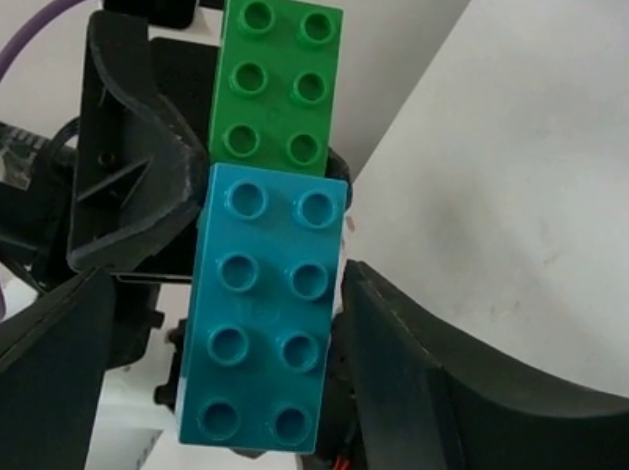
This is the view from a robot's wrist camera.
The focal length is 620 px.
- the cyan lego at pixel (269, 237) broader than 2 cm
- Yes.
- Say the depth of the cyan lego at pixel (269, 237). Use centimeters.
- The camera is 14.1 cm from the cyan lego at pixel (269, 237).
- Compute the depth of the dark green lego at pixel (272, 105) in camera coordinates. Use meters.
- 0.152 m or so.
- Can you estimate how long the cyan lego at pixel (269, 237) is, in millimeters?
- It measures roughly 63 mm.
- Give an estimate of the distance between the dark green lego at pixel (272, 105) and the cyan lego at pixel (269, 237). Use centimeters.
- Roughly 3.4 cm.
